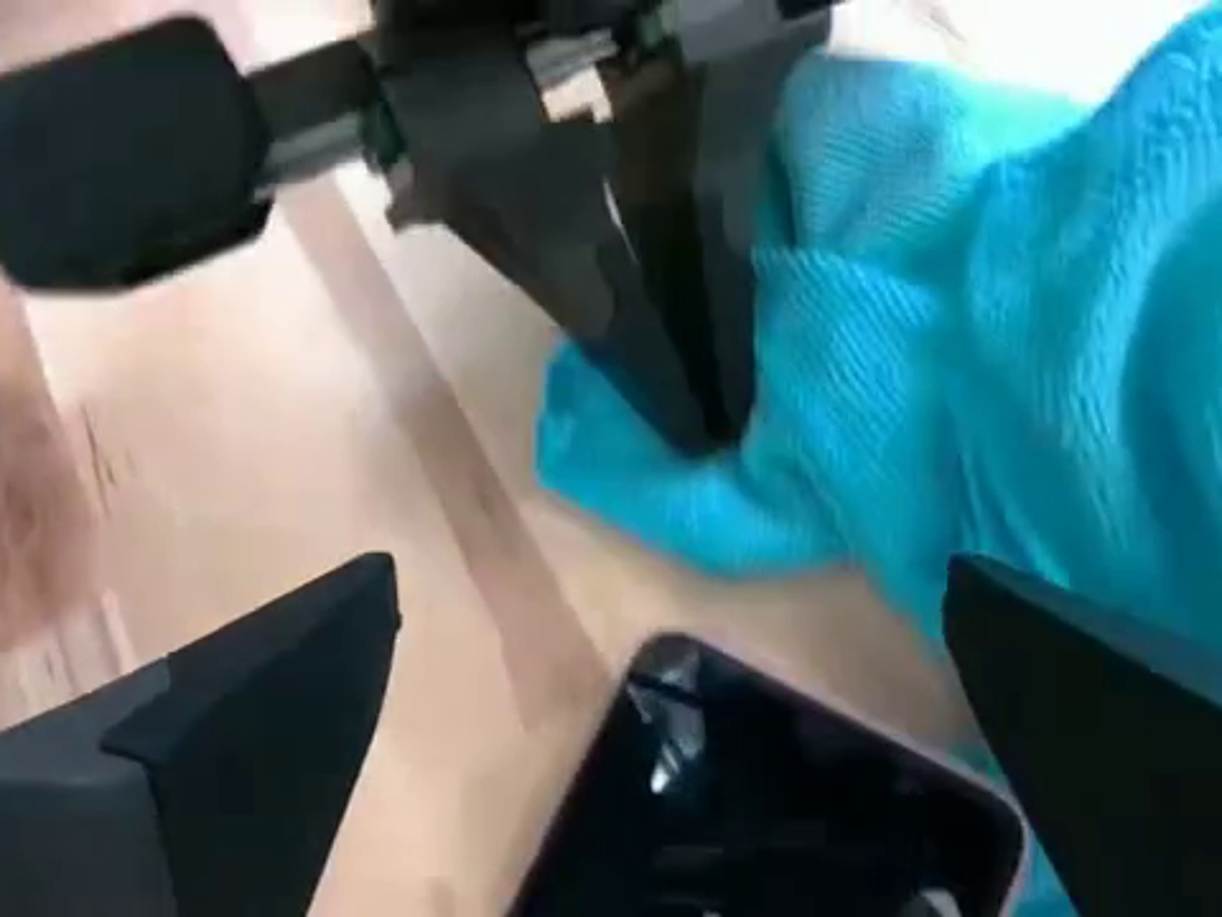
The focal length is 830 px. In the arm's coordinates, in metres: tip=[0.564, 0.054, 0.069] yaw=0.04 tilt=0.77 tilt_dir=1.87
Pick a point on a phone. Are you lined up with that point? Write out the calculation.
Phone: pixel (754, 811)
Where the gripper would land if lowered vertically: (745, 663)
Offset right in the image ≈ 0.001 m
Offset up in the image ≈ -0.028 m
Image right, in the arm's axes = (cos(yaw), sin(yaw)) = (cos(0.04), sin(0.04)) = (0.999, 0.040)
Image up, in the arm's axes = (-sin(yaw), cos(yaw)) = (-0.040, 0.999)
Move = offset right × image right + offset up × image up = 0.001 × (0.999, 0.040) + (-0.028) × (-0.040, 0.999) = (0.002, -0.028) m
Goal = tip + move = (0.564, 0.054) + (0.002, -0.028) = (0.566, 0.026) m
Length of the move = √(0.002² + (-0.028)²) = 0.028 m
Lined up (within 0.02 m)? 0.028 ≥ 0.02, so no
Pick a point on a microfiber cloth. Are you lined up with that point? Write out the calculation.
Microfiber cloth: pixel (1098, 296)
Where the gripper would land if lowered vertically: (745, 663)
Offset right in the image ≈ 0.061 m
Offset up in the image ≈ 0.046 m
Image right, in the arm's axes = (cos(yaw), sin(yaw)) = (cos(0.04), sin(0.04)) = (0.999, 0.040)
Image up, in the arm's axes = (-sin(yaw), cos(yaw)) = (-0.040, 0.999)
Move = offset right × image right + offset up × image up = 0.061 × (0.999, 0.040) + 0.046 × (-0.040, 0.999) = (0.059, 0.048) m
Goal = tip + move = (0.564, 0.054) + (0.059, 0.048) = (0.623, 0.102) m
Length of the move = √(0.059² + 0.048²) = 0.076 m
Lined up (within 0.02 m)? 0.076 ≥ 0.02, so no
